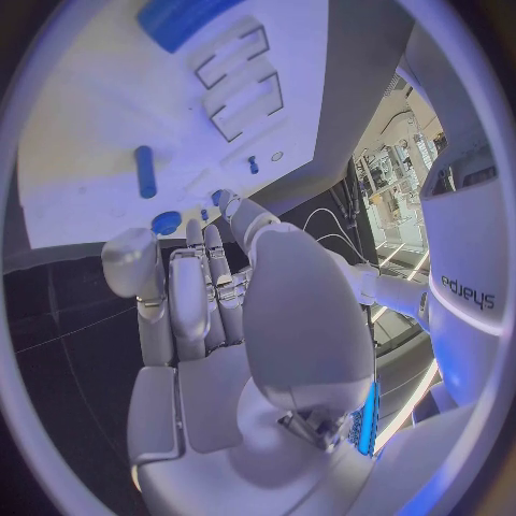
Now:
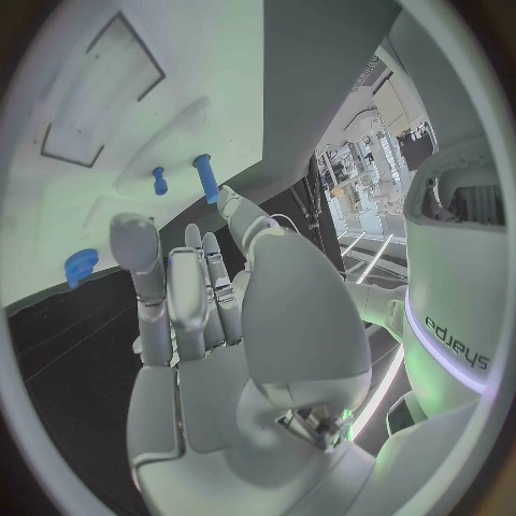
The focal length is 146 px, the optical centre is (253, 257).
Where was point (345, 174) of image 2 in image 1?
[384, 180]
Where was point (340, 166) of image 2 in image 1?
[378, 171]
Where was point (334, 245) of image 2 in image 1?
[372, 251]
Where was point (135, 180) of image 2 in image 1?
[234, 161]
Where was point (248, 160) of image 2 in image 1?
[302, 160]
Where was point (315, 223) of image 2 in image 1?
[353, 223]
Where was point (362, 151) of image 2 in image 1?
[400, 155]
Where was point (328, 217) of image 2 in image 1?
[366, 221]
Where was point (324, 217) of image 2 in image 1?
[361, 220]
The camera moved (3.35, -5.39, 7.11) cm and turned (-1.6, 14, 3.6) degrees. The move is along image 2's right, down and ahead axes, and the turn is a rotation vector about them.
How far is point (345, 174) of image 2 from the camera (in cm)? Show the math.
Same point in image 1: (384, 180)
Lens distortion: too large to triangulate
Depth by eye ≈ 275.7 cm
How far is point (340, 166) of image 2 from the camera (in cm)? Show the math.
Same point in image 1: (378, 171)
Lens distortion: too large to triangulate
Depth by eye ≈ 272.7 cm
